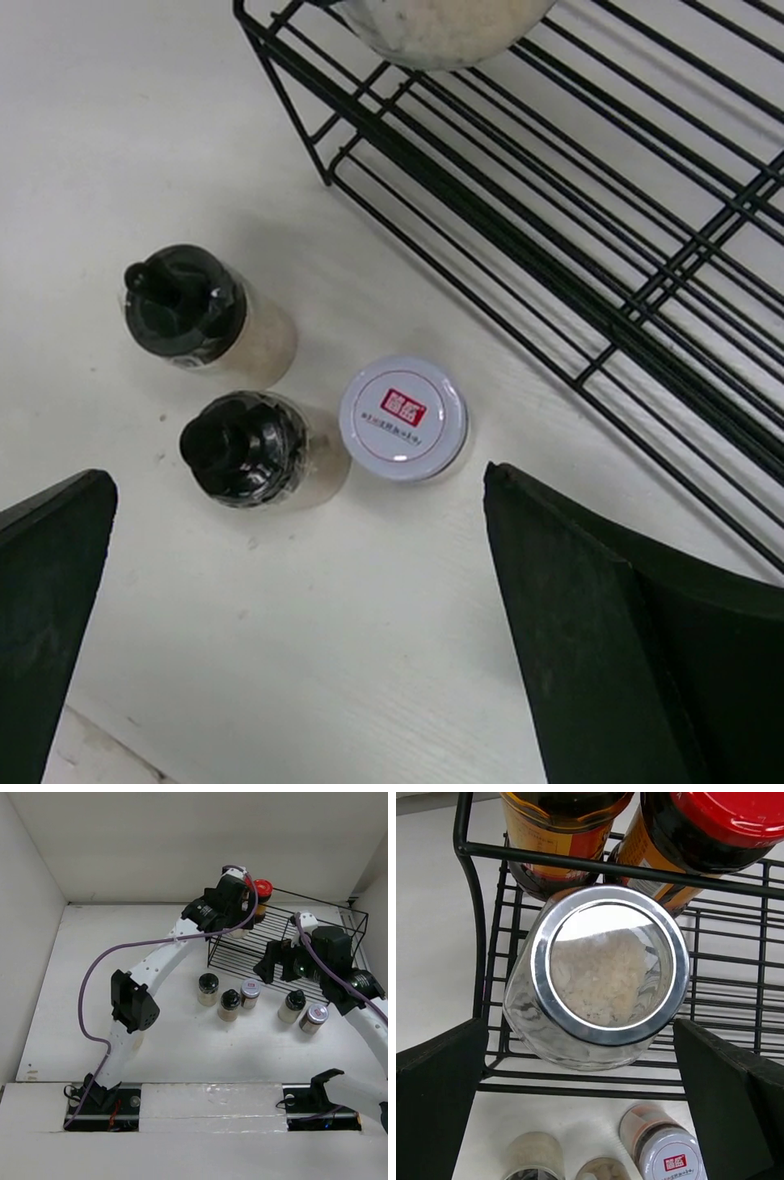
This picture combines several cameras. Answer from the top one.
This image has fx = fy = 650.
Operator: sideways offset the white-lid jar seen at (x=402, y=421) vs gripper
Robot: That's 1.8 in to the right.
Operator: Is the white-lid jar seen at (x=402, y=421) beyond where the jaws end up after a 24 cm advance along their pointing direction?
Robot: No
